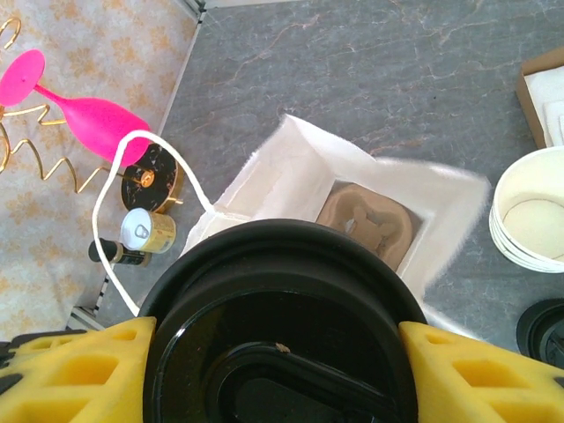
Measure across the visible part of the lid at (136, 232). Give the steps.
Physical size ≈ 7.2 cm
Edge pixels: (136, 209), (136, 249)
Size in pixels = 249 - 209 = 40 px
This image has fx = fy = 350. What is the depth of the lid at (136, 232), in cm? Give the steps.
Distance from the camera = focal length · physical size / size in pixels = 350 · 7.2 / 40 = 63.0 cm
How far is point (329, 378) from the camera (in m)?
0.087
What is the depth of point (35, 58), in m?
0.390
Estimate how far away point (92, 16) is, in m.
0.628
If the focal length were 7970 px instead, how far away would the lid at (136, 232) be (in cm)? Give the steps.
Distance from the camera = focal length · physical size / size in pixels = 7970 · 7.2 / 40 = 1434.6 cm
